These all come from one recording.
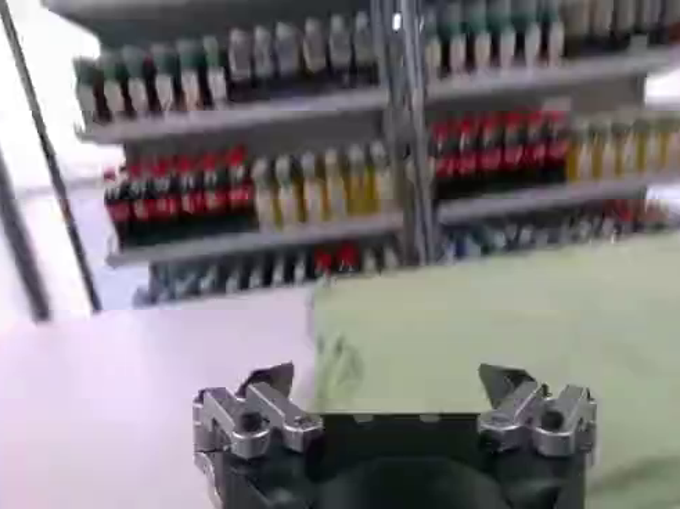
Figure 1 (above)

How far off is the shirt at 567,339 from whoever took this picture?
44 cm

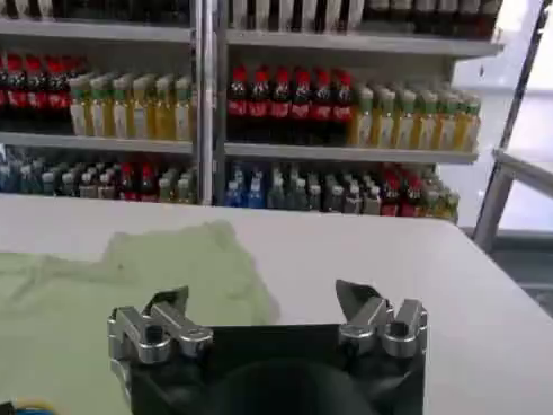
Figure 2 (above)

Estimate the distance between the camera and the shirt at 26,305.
37 cm

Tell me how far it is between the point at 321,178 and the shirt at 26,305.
127 cm

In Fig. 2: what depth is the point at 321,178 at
154 cm

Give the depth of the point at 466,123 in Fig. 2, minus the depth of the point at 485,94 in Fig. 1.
-25 cm

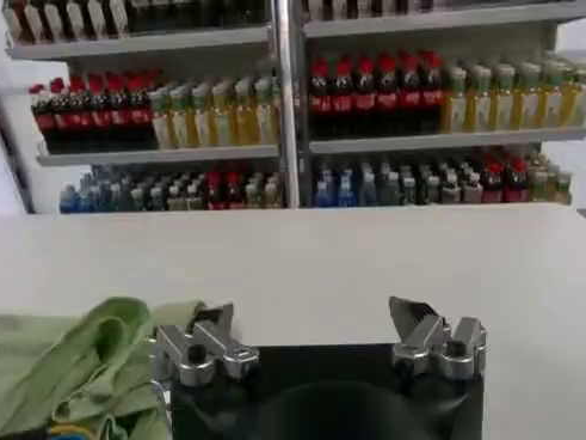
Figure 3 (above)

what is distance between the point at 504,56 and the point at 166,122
125 cm

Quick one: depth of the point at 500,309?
40 cm

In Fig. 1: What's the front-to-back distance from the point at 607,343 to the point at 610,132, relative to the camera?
94 cm

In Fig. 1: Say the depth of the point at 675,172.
139 cm

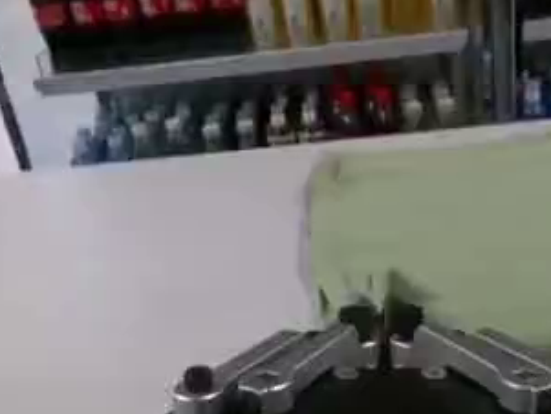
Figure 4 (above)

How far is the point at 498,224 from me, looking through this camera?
38 cm

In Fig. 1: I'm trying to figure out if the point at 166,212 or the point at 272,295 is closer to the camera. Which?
the point at 272,295

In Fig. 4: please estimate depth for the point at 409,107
125 cm

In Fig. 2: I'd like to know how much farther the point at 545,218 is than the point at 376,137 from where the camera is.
93 cm

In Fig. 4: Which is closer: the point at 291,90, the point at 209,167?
the point at 209,167

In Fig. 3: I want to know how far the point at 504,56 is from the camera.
144 cm

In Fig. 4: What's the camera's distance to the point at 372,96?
126 cm

